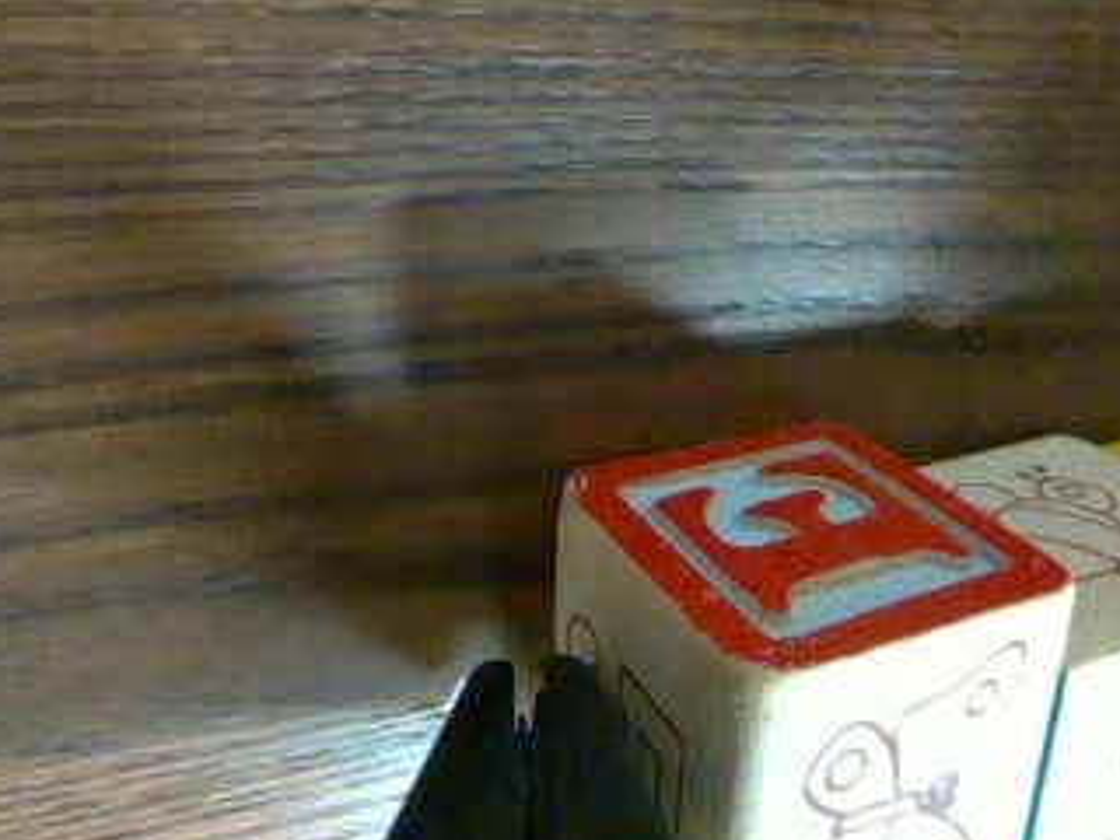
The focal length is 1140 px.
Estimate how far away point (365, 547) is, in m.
0.09
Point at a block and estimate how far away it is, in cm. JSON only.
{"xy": [813, 617], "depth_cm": 7.8}
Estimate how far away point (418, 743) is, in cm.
10.2
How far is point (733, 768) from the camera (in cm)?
7.4
